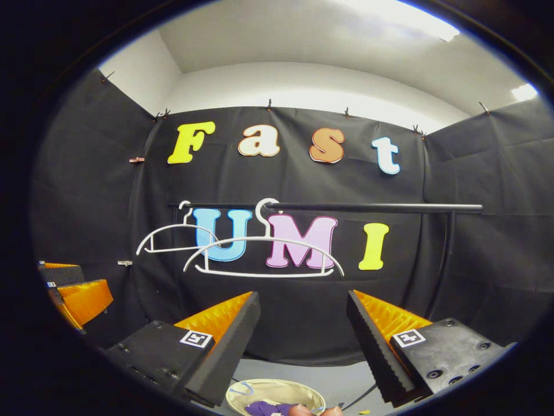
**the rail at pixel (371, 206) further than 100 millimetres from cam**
yes

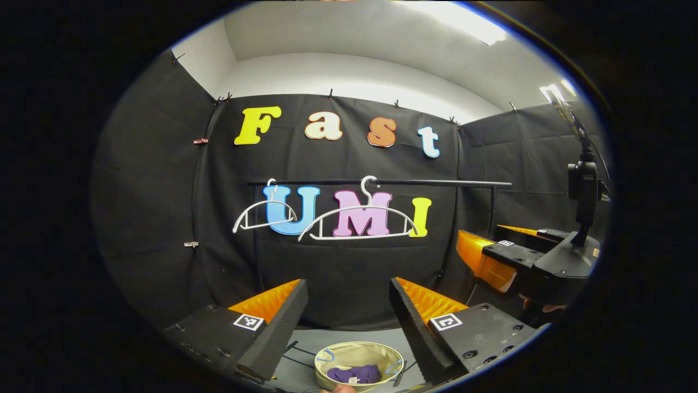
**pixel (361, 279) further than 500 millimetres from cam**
yes

